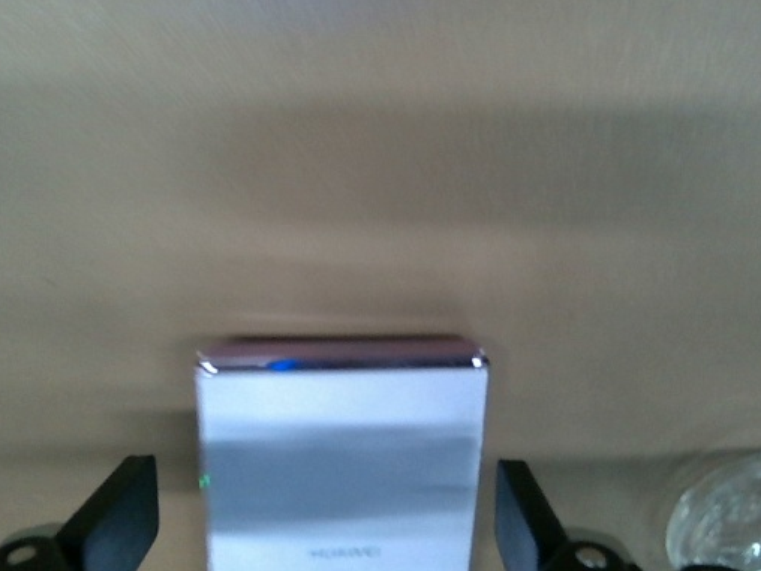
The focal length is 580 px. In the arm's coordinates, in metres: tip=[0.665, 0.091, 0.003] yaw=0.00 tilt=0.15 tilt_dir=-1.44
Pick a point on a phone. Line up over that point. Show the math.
Phone: pixel (337, 478)
Spot straight below the gripper: (332, 474)
Error right in the picture ≈ 0.002 m
Error up in the picture ≈ 0.002 m
Picture right, in the arm's axes = (cos(yaw), sin(yaw)) = (cos(0.00), sin(0.00)) = (1.000, 0.000)
Picture up, in the arm's axes = (-sin(yaw), cos(yaw)) = (0.000, 1.000)
Move = error right × picture right + error up × picture up = 0.002 × (1.000, 0.000) + 0.002 × (0.000, 1.000) = (0.002, 0.002) m
Target = tip + move = (0.665, 0.091) + (0.002, 0.002) = (0.667, 0.093) m
Distance to move = √(0.002² + 0.002²) = 0.003 m
Lined up before the move (within 0.02 m)? 0.003 < 0.02, so yes
